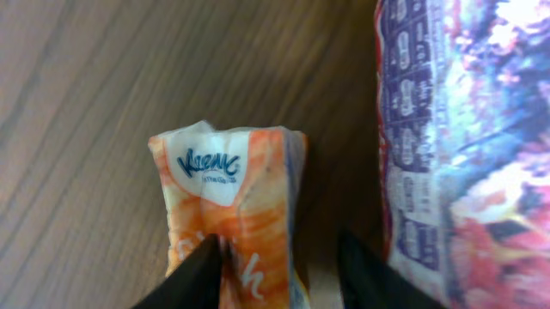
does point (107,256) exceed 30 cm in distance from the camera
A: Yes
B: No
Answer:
B
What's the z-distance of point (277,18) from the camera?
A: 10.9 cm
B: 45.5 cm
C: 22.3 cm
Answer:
A
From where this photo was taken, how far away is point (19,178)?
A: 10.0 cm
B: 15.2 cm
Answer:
B
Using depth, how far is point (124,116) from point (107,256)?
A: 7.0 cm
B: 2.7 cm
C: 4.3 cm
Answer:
A
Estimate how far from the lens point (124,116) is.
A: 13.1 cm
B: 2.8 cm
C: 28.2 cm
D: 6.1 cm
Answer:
A
